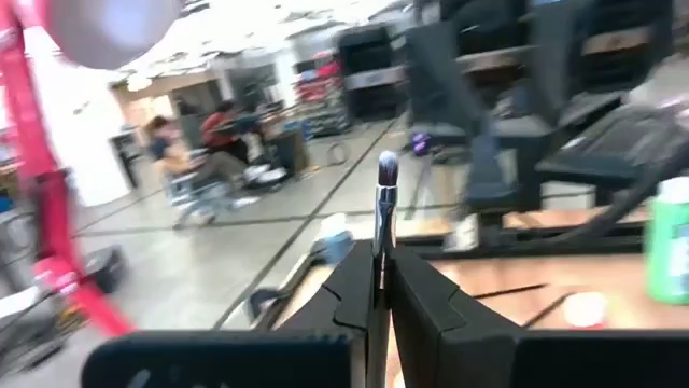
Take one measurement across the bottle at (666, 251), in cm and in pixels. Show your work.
True size ≈ 16.1 cm
Edges: (666, 180), (666, 302)
Apparent size = 302 - 180 = 122 px
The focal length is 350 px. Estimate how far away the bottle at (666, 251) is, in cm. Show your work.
Depth = focal length × true size / apparent size = 350 × 16.1 / 122 = 46.2 cm
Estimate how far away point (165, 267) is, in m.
2.89
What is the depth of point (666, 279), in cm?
44.1
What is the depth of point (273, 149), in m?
4.30
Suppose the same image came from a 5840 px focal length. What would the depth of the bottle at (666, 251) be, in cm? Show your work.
Depth = focal length × true size / apparent size = 5840 × 16.1 / 122 = 770.7 cm
